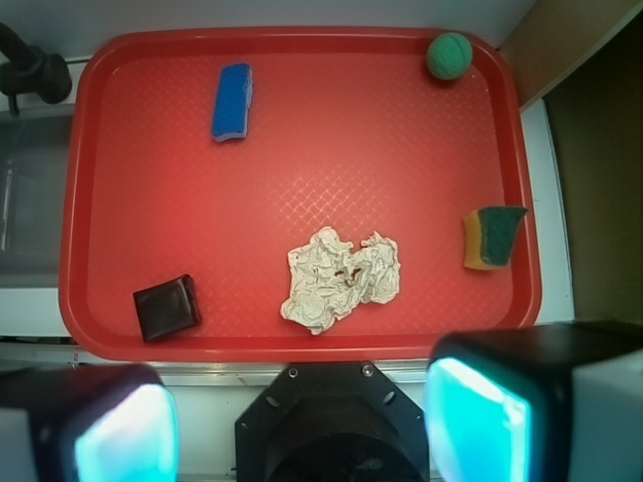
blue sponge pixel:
<233, 102>
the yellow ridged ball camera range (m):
Not in this picture.
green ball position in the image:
<450, 57>
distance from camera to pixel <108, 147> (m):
0.28
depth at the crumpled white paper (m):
0.26
